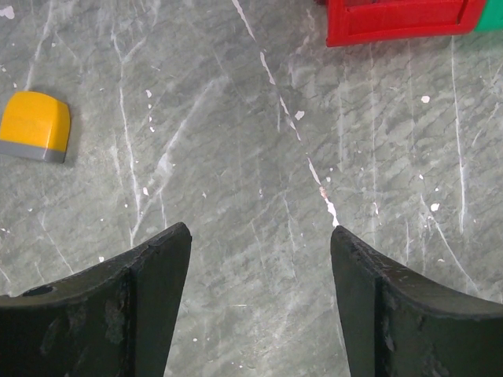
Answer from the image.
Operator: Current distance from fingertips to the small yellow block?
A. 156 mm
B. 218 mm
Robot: B
